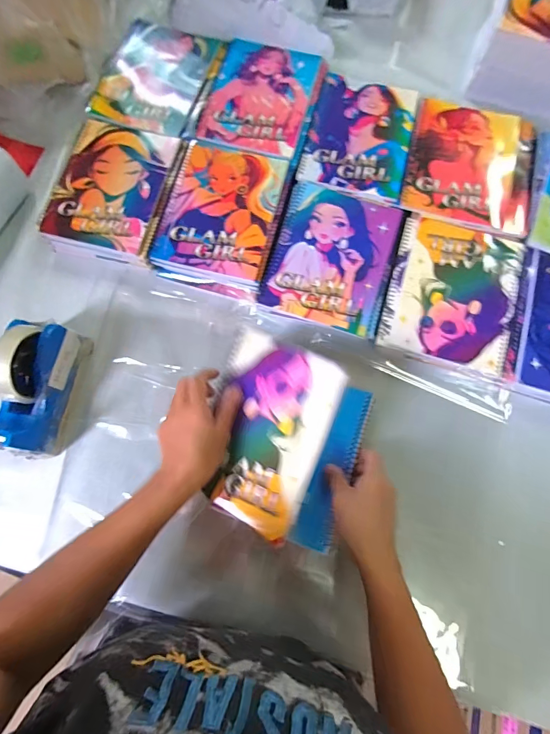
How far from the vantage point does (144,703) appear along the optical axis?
0.715 feet

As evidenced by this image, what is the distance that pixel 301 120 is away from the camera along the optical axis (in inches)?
22.51

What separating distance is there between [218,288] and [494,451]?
1.408 ft

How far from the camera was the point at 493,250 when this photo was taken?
51.5 centimetres

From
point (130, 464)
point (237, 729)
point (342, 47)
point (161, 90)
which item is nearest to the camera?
point (237, 729)

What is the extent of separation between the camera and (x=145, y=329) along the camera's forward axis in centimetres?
52.7

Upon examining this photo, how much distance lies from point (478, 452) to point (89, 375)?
525mm

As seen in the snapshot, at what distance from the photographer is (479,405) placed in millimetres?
493

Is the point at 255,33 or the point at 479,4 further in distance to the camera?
the point at 479,4

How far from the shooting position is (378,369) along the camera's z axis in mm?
511

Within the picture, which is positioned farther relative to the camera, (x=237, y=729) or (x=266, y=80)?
(x=266, y=80)

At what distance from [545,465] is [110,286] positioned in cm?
63.1

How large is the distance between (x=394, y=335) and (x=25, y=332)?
0.438 m

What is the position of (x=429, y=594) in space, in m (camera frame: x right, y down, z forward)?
(0.181, 0.265, 0.444)

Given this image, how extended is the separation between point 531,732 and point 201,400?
3.008ft

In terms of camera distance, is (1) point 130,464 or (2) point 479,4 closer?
(1) point 130,464

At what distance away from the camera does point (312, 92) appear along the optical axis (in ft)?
1.915

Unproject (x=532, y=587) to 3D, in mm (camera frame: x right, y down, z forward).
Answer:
(310, 265, 458)

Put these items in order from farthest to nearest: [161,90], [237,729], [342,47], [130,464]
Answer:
[342,47] → [161,90] → [130,464] → [237,729]

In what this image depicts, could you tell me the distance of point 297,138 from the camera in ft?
1.846

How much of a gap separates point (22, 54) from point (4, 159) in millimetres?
165

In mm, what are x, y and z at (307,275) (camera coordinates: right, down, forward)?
(43, -122, 507)

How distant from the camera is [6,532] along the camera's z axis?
0.494 metres
